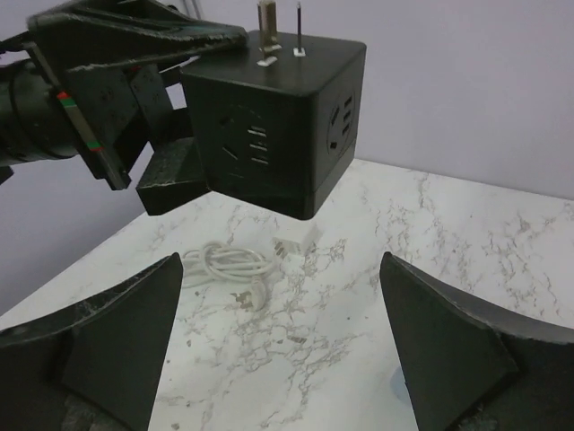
### How far left or right of the fingertips is the plug located at (x=255, y=295)? Measure in centimetres.
3.8 cm to the left to line up with the plug located at (x=255, y=295).

### What is the forward (approach-axis) distance from the jaw tips to the plug located at (x=255, y=295)? Measure in centimetres.
Looks like 14.7 cm.

### Do you know how far the fingertips are from the cube located at (x=278, y=117)? Measure in centimetres.
roughly 6.1 cm

